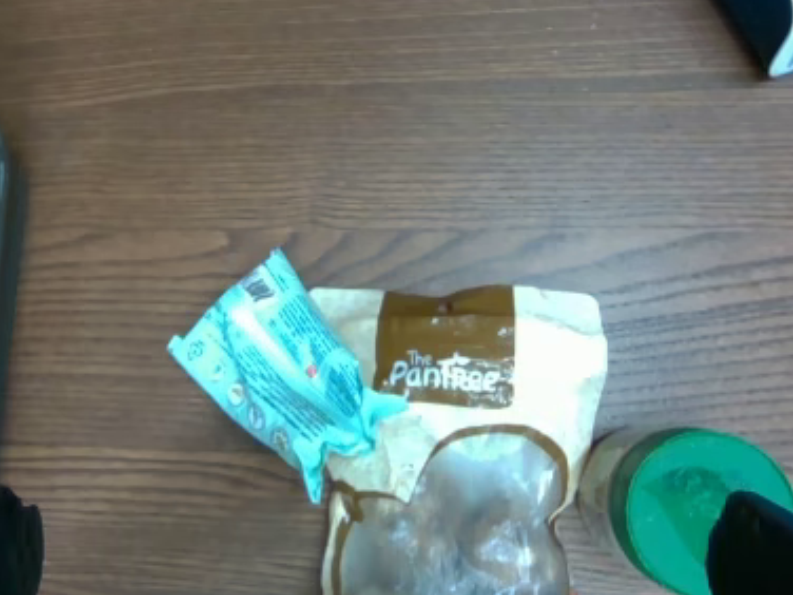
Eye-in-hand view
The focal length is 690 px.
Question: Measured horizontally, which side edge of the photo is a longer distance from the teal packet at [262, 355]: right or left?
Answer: right

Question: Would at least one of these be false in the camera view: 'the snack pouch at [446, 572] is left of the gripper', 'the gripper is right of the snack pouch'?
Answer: yes

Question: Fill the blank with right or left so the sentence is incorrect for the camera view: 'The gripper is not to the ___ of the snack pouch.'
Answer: left

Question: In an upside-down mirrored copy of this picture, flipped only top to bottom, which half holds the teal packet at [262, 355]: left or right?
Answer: left

